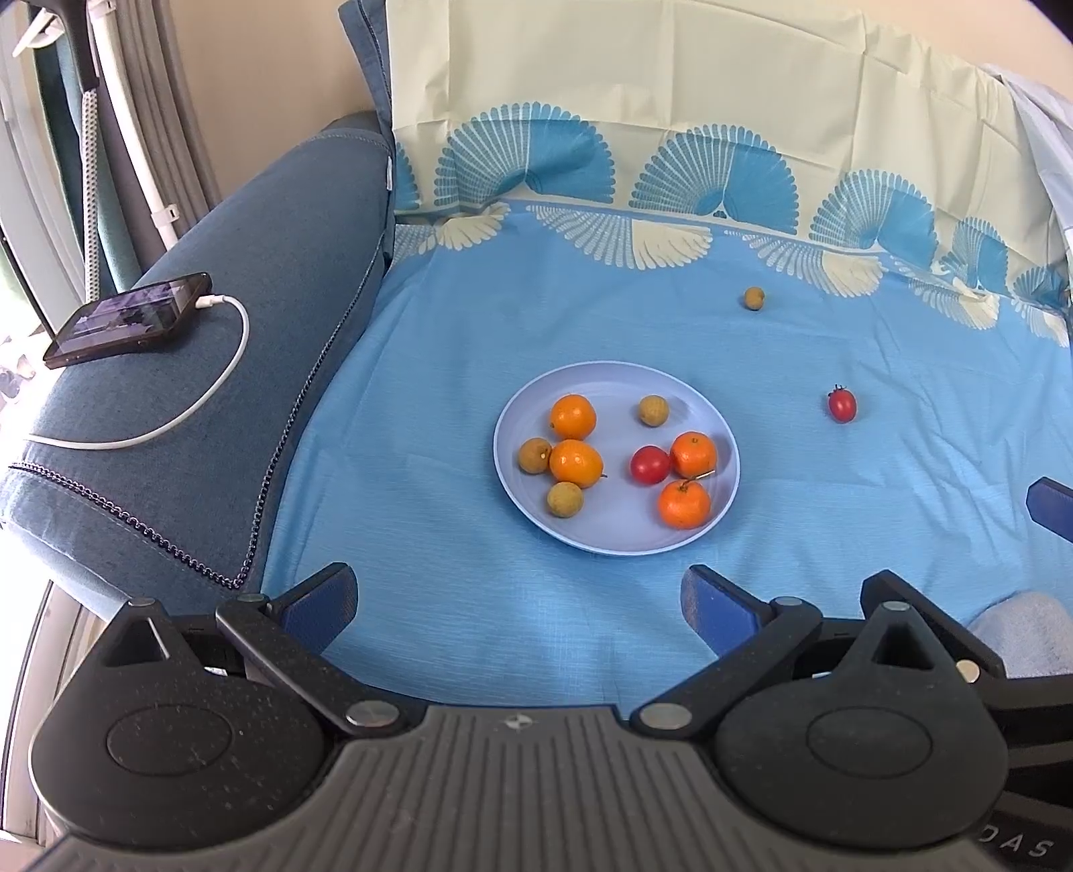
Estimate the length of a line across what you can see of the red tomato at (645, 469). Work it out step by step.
Physical size: about 3.1 cm
Edges: (635, 480), (664, 451)
Size in the image = sqrt((664 - 635)^2 + (480 - 451)^2) = 41 px
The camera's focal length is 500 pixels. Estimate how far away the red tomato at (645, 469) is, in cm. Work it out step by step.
Distance = focal length * physical size / size in the image = 500 * 3.1 / 41 = 37.8 cm
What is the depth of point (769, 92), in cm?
52.3
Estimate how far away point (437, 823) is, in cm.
4.2
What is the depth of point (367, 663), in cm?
30.0
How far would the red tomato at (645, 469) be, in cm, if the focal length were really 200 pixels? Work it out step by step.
Distance = focal length * physical size / size in the image = 200 * 3.1 / 41 = 15.1 cm
